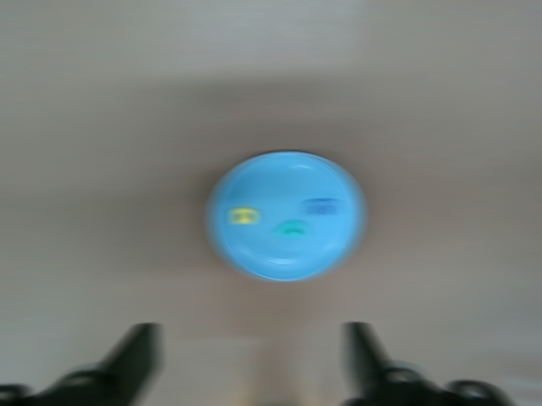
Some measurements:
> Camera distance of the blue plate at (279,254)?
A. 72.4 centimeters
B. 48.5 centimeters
B.
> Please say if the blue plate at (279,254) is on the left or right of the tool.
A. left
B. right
B.
